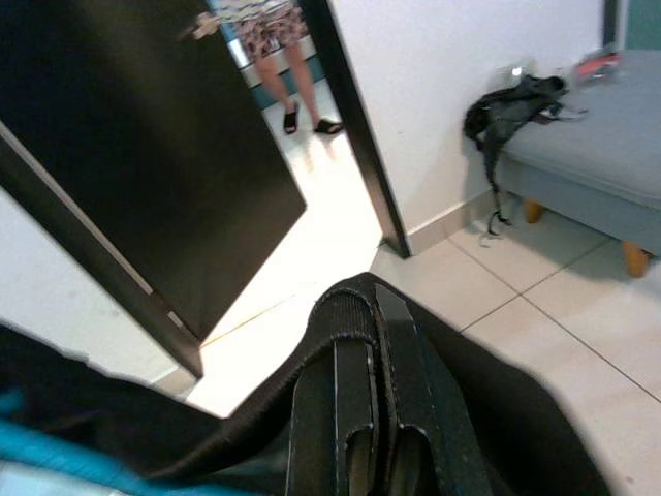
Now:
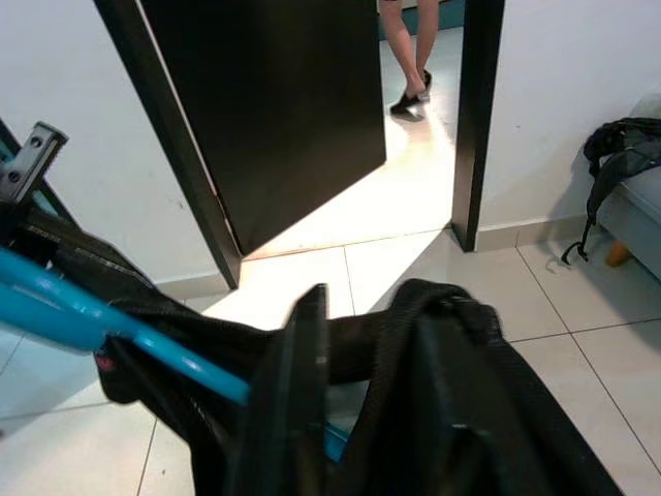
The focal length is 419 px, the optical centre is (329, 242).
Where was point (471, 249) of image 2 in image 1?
[408, 254]
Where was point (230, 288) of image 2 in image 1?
[196, 378]
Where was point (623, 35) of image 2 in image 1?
[450, 32]
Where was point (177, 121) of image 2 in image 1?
[86, 235]
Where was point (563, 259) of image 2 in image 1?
[490, 232]
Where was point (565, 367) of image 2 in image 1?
[527, 326]
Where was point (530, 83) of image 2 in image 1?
[393, 93]
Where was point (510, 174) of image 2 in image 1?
[413, 175]
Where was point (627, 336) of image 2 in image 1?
[568, 277]
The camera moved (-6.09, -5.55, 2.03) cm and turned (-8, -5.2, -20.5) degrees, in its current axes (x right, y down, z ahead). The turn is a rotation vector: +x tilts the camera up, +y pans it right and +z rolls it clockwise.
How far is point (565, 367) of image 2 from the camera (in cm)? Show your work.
Same point in image 1: (527, 326)
Lens distortion: small
With the camera's turn undone = (527, 326) rotated by (8, 5.2, 20.5) degrees = (535, 341)
Disparity in x = 535 − 565 = -30 px
Pixels from centre = 535 − 329 = 206 px
Depth = (focal length × move right − pixels from centre × move ahead) ÷ disparity = (419 × (-6.09) − 206 × 2.03) ÷ (-30) = (-2551.71 − 418.18) ÷ (-30) = -2969.89 ÷ (-30) = 99.0 cm
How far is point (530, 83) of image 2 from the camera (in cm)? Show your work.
Same point in image 1: (393, 93)
Lens distortion: small
With the camera's turn undone = (393, 93) rotated by (8, 5.2, 20.5) degrees = (500, 62)
Disparity in x = 500 − 530 = -30 px
Pixels from centre = 500 − 329 = 171 px
Depth = (focal length × move right − pixels from centre × move ahead) ÷ disparity = (419 × (-6.09) − 171 × 2.03) ÷ (-30) = (-2551.71 − 347.13) ÷ (-30) = -2898.84 ÷ (-30) = 96.6 cm
